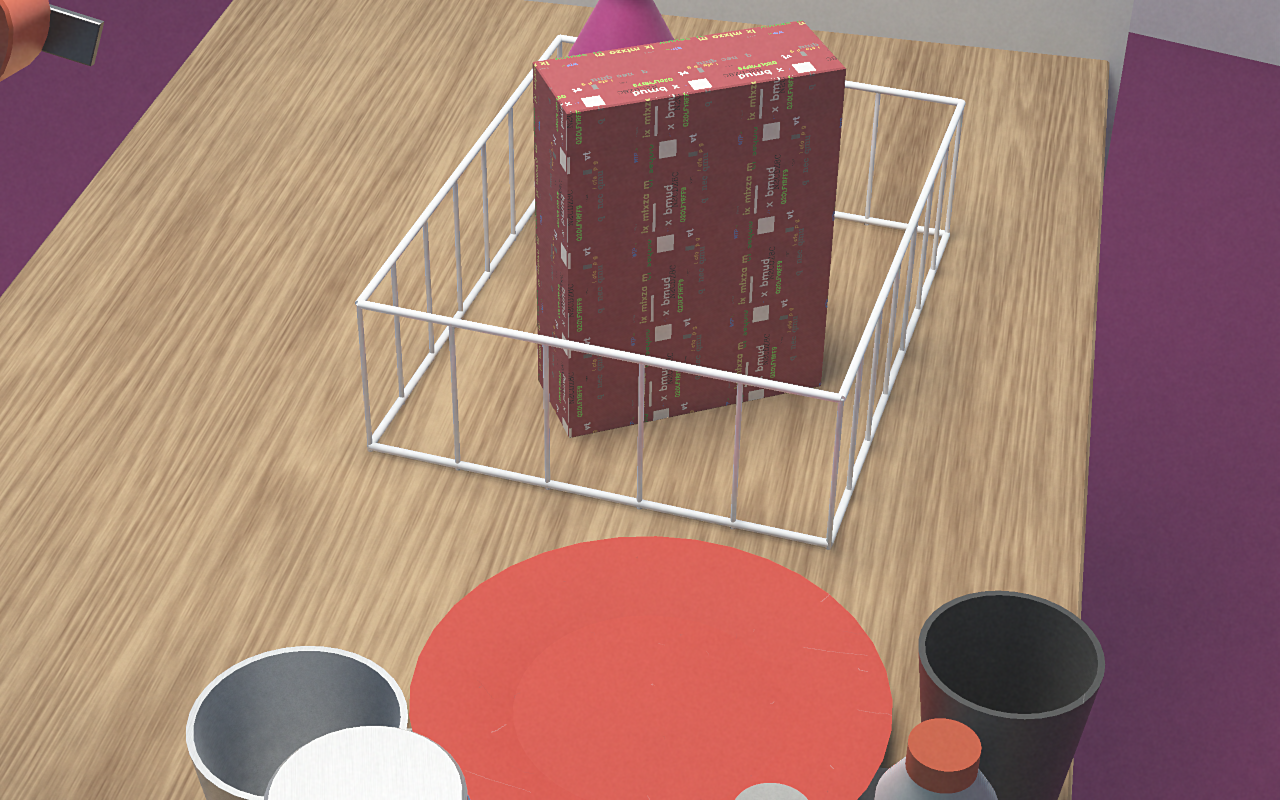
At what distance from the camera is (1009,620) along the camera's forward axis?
97.2 centimetres

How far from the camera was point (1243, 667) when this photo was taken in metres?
2.34

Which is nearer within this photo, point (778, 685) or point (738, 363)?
point (778, 685)

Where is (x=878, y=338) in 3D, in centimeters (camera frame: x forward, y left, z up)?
(117.4, -13.0, 3.4)

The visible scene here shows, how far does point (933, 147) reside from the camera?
1.49 metres

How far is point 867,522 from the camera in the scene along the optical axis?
1.17 metres

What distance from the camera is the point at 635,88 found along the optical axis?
3.669 ft

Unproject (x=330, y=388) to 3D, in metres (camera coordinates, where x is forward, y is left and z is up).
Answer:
(1.258, 0.181, 0.007)

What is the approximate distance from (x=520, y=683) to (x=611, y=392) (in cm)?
21.6

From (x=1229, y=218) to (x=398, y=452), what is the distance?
7.011ft

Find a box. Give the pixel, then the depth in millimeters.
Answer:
[685, 218], 1161 millimeters

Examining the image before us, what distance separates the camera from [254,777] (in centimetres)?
95.2

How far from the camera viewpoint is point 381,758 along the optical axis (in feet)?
2.67

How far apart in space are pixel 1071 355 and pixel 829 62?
267mm

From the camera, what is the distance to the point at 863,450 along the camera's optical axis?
120.9cm

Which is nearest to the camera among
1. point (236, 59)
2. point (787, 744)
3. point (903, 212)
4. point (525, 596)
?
point (787, 744)

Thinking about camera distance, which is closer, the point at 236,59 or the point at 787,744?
the point at 787,744

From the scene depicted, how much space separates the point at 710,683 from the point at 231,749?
0.25 metres
